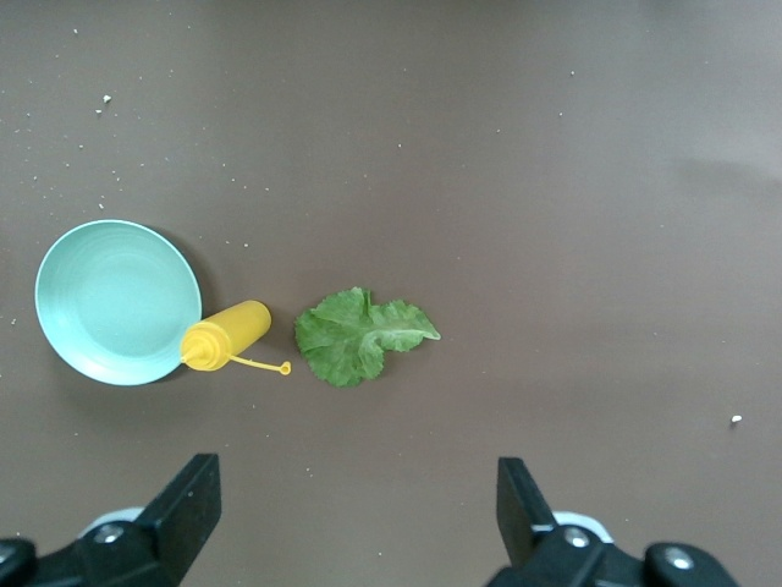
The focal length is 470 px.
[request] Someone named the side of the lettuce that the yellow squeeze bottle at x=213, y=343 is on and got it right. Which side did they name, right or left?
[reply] left
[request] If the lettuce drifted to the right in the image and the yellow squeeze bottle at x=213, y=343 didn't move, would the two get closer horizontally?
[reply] no
